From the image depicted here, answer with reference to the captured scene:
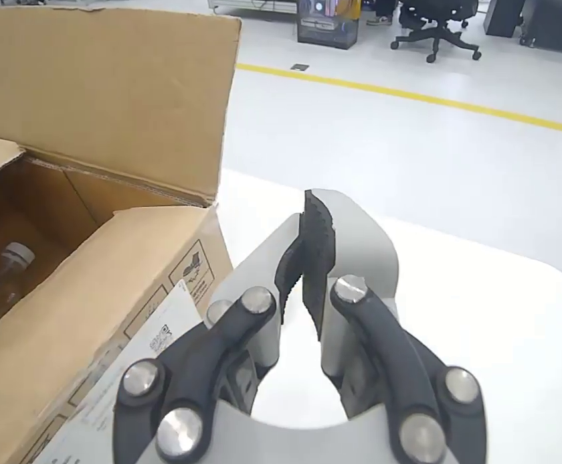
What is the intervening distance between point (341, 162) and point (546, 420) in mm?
1339

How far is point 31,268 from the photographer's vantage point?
1.273 feet

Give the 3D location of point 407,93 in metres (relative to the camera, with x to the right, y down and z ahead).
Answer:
(0.780, -0.866, 1.907)

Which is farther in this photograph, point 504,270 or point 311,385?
point 504,270

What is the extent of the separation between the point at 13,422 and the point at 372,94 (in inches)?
83.22

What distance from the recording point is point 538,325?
301 mm

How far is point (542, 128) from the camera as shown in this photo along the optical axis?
1.586 m

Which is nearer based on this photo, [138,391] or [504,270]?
[138,391]

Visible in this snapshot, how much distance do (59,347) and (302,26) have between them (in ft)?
9.435

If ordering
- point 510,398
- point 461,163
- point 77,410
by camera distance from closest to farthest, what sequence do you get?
point 77,410, point 510,398, point 461,163

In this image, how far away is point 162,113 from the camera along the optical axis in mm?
231

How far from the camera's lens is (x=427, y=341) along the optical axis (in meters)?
0.306

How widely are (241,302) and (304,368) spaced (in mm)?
244

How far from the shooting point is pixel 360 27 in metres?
2.738

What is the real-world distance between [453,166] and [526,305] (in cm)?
129.4

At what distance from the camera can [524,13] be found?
2.415m

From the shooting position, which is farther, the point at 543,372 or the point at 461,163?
the point at 461,163

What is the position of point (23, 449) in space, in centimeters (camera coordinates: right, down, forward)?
(-12.2, 10.3, 15.5)

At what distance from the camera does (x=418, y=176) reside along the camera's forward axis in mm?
1393

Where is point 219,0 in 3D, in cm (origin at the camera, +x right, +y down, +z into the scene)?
(-61.5, -224.1, 301.9)

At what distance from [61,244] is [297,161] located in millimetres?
1219

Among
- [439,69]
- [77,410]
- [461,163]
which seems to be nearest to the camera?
[77,410]

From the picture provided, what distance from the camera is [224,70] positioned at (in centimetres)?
20.1
